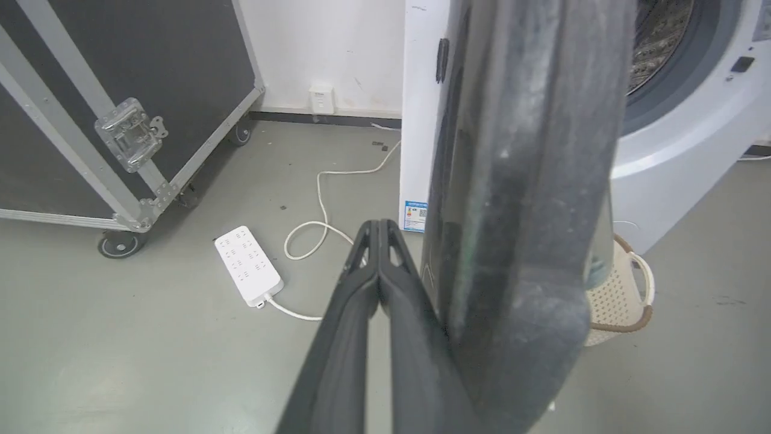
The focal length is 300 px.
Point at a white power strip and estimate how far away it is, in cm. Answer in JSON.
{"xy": [248, 266], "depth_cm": 74.1}
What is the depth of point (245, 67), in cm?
104.1
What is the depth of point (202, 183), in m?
1.02
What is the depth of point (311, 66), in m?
1.08
